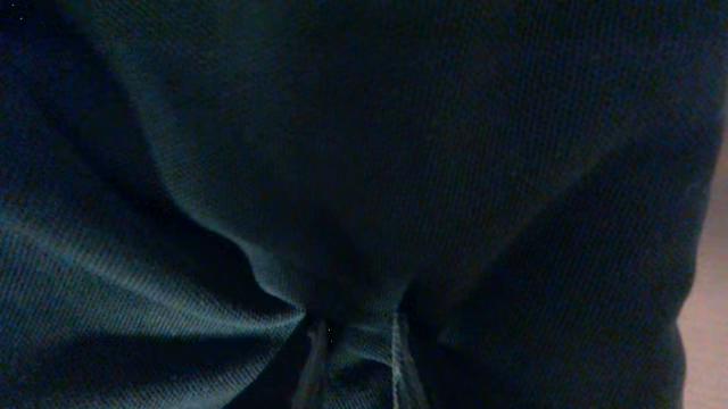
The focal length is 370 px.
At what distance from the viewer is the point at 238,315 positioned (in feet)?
0.33

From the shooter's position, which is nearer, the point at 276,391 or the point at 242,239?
the point at 276,391

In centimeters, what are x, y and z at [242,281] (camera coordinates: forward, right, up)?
(10.1, -3.2, -2.1)

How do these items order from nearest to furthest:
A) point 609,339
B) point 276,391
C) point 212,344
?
point 276,391
point 609,339
point 212,344

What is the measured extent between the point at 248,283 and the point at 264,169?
33 mm

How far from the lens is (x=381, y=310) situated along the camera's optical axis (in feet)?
0.32

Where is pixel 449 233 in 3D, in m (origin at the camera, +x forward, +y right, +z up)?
(0.088, 0.021, -0.007)

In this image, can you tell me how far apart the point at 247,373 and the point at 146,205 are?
5.4 cm

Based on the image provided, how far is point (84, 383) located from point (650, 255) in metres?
0.15

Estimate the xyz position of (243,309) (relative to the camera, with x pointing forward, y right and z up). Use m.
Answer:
(0.099, -0.031, -0.029)

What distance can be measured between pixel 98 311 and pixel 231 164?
62 millimetres

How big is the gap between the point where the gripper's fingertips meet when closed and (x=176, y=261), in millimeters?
52

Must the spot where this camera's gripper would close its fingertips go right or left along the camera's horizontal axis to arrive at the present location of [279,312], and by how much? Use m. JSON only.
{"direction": "left", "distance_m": 0.022}

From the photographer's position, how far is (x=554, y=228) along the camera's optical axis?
3.37 inches

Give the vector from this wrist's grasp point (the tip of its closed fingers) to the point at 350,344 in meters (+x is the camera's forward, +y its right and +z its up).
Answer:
(0.006, -0.002, -0.004)

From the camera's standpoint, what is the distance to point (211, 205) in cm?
9.4

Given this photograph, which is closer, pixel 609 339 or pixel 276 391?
pixel 276 391

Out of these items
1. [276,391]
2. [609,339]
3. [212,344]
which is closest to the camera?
[276,391]

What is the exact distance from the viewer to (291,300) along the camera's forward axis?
0.326ft

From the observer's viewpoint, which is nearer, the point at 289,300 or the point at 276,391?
the point at 276,391

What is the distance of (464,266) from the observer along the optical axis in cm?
9.1

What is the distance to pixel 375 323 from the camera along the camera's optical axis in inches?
3.90

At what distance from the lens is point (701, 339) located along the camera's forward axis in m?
0.10

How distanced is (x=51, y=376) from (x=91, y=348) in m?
0.01

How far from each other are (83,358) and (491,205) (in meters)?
0.12

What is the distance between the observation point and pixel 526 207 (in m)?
0.08
